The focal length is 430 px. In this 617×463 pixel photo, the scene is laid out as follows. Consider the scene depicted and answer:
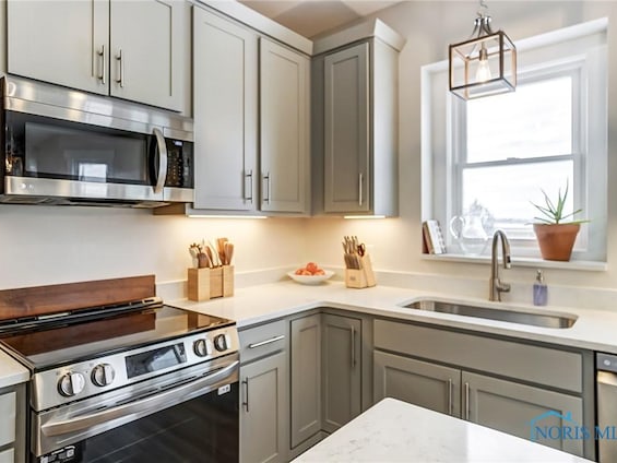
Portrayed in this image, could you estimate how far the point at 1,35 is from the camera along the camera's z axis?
1468mm

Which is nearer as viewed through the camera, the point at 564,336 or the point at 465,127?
the point at 564,336

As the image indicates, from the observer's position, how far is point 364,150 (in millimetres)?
2565

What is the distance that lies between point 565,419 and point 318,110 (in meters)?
2.08

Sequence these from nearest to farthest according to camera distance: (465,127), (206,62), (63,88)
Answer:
(63,88)
(206,62)
(465,127)

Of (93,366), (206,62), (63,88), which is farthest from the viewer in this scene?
(206,62)

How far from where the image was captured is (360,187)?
2570 mm

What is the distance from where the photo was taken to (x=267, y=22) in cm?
243

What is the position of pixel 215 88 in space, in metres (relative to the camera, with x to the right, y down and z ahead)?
(-0.48, -0.73, 2.18)

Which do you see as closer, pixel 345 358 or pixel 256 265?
pixel 345 358

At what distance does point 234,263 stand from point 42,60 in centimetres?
149

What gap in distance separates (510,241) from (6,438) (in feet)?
8.15

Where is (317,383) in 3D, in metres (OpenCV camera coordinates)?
(0.05, 0.83, 2.33)

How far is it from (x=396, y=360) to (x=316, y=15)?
224cm

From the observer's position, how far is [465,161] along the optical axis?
2700 millimetres

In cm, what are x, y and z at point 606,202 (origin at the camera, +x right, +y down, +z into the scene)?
(147, -14, 215)

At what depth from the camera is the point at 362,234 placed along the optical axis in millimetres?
2941

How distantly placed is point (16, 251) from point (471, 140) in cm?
251

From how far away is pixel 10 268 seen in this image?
174 cm

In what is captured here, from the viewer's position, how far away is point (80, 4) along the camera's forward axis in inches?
64.8

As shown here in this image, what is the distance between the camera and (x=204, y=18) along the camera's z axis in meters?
2.12

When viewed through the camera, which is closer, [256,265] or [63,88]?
[63,88]

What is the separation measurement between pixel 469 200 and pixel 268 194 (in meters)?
1.26
